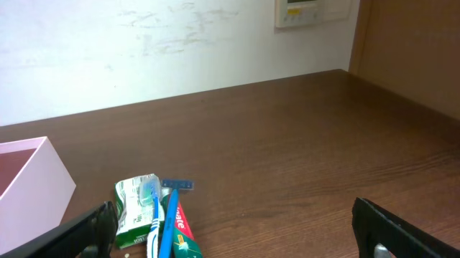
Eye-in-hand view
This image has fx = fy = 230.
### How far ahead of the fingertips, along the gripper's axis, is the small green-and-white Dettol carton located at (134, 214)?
0.129 metres.

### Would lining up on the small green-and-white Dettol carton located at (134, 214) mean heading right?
No.

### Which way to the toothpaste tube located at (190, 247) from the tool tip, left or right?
Left.

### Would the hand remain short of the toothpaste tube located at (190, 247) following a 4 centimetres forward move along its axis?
Yes.

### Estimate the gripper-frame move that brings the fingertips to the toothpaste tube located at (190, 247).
0.040 metres left, then 0.146 metres down, then 0.099 metres forward.

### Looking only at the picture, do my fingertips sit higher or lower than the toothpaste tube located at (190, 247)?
Higher.

